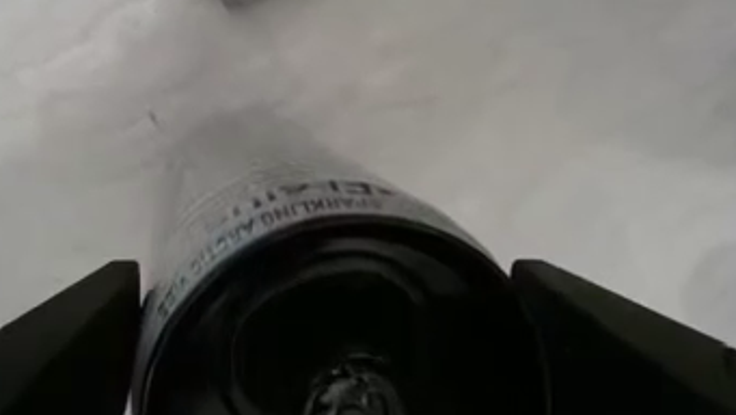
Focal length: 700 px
Prompt: Tell me whether pixel (96, 197) is closer to the camera than pixel (234, 340).
Response: nope

Prompt: Tell me whether pixel (691, 249) is closer to the camera than pixel (167, 299).
Response: nope

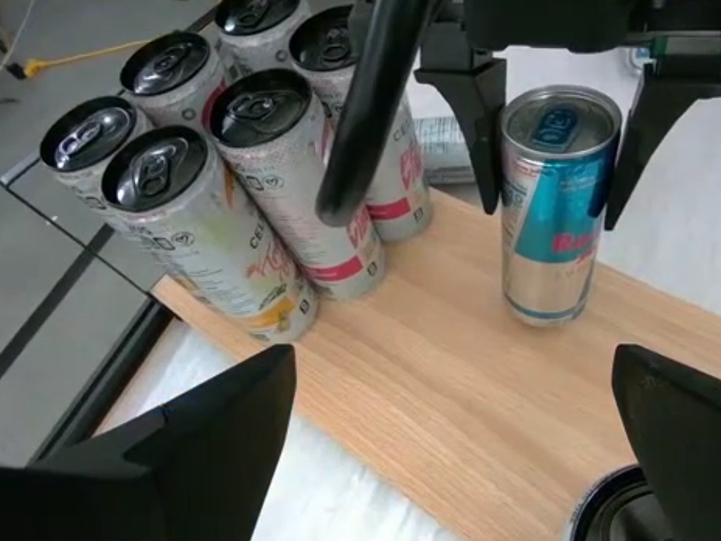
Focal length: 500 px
Prompt: Tell me whether pixel (128, 174) is closer to the camera than pixel (339, 338).
Response: yep

Prompt: Tell me whether pixel (303, 465) is closer to the camera than pixel (226, 209).
Response: nope

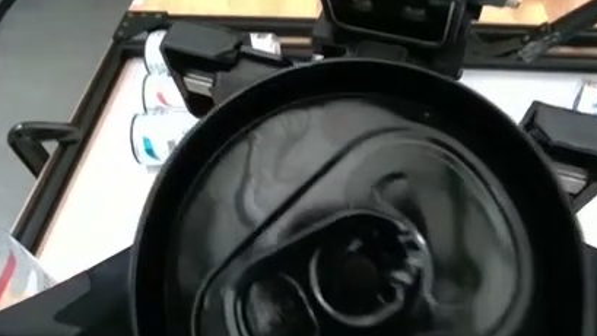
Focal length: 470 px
Prompt: Tell me whether pixel (75, 124) is closer to the camera than pixel (548, 140).
Response: nope

Prompt: Tell me whether pixel (97, 40) is closer to the camera than pixel (85, 196).
Response: nope

